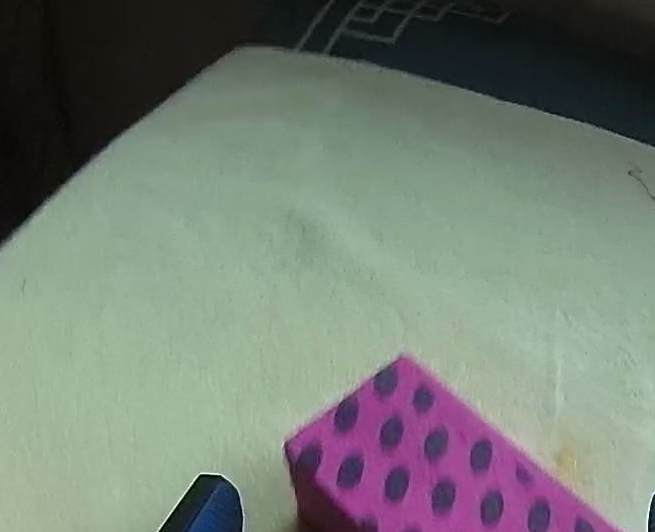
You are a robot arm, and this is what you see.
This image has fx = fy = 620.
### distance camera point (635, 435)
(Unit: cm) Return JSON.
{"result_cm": 13.0}

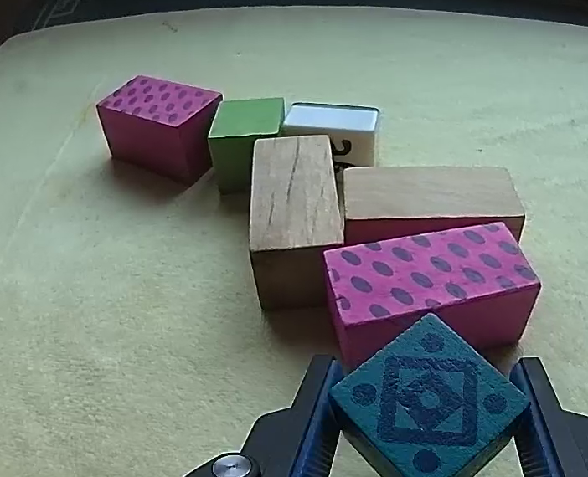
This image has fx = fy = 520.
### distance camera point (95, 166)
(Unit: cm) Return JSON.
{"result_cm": 24.4}

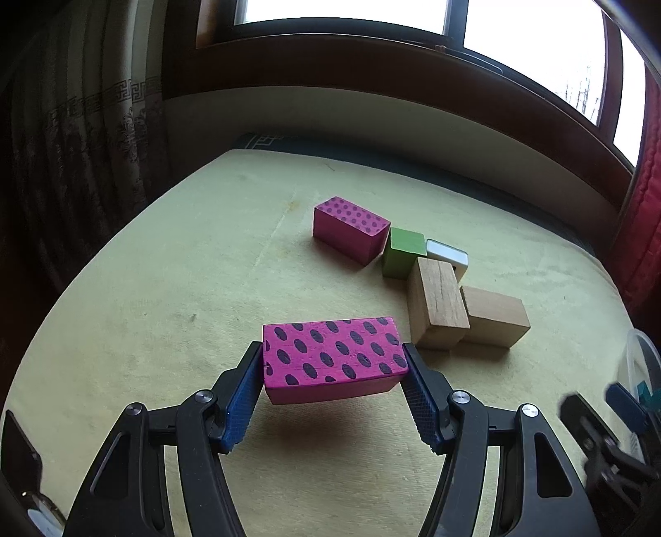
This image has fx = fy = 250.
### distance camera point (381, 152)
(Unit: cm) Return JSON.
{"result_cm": 40.6}

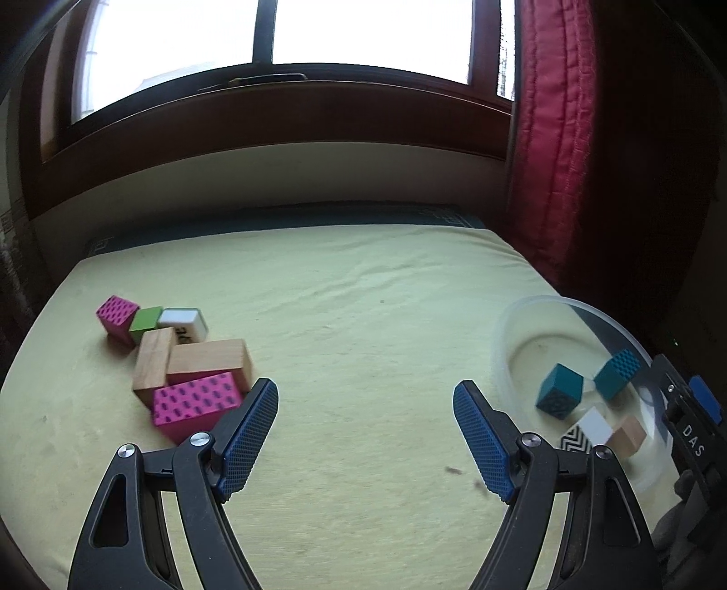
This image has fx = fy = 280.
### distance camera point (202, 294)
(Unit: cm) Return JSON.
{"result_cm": 26.2}

